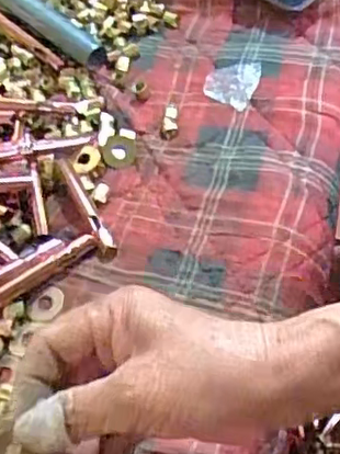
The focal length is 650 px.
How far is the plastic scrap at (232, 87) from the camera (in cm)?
53.6
